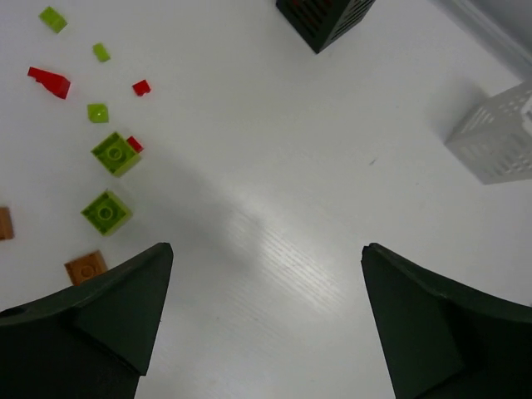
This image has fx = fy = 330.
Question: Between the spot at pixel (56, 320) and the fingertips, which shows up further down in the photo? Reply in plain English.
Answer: The spot at pixel (56, 320) is further down in the photo.

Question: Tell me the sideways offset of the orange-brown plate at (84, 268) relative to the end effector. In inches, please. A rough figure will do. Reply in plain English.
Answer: Seen from the wrist camera, the orange-brown plate at (84, 268) is offset from the fingertips by 7in left.

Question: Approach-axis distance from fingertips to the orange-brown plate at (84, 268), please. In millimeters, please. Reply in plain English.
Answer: Moving straight along its axis, the tool tip reaches the level of the orange-brown plate at (84, 268) after 82mm.

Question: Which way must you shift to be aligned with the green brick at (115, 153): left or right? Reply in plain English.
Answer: Compared with the jaws, the green brick at (115, 153) is off to the left.

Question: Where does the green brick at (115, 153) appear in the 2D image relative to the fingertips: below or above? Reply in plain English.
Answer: The green brick at (115, 153) appears above the fingertips in the 2D image.

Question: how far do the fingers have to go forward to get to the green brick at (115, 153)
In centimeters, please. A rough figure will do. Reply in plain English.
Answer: To be level with the green brick at (115, 153), the gripper must still advance 17cm.

